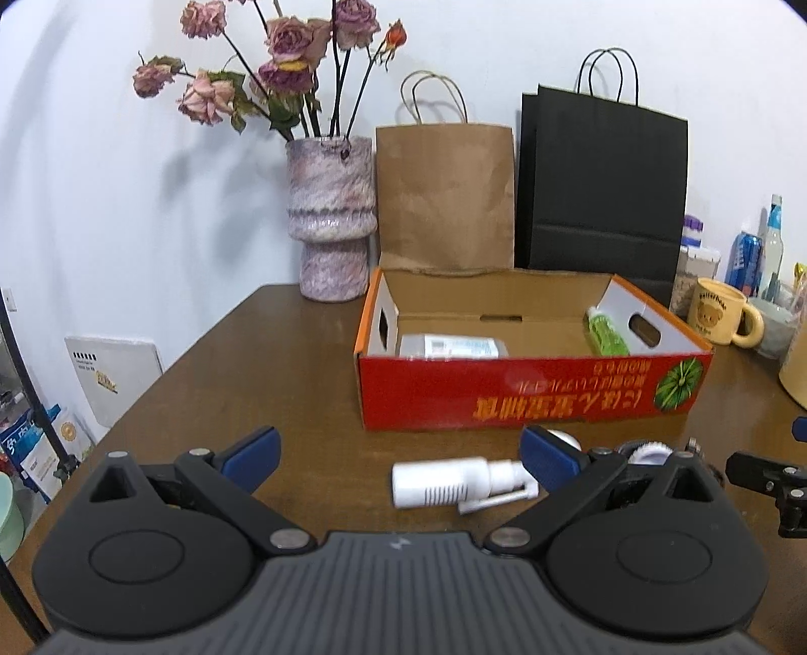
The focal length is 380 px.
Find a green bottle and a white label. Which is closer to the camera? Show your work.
Green bottle: pixel (609, 344), depth ~ 38.0 cm
White label: pixel (435, 344), depth ~ 28.7 cm
Compare the depths: 28.7 < 38.0
Closer: white label
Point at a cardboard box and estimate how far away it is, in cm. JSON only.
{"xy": [550, 378], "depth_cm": 26.9}
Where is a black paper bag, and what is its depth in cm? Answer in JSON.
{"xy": [600, 167], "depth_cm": 42.9}
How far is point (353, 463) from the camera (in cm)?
26.4
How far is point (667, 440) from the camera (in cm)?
26.3
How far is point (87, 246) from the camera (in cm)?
66.5
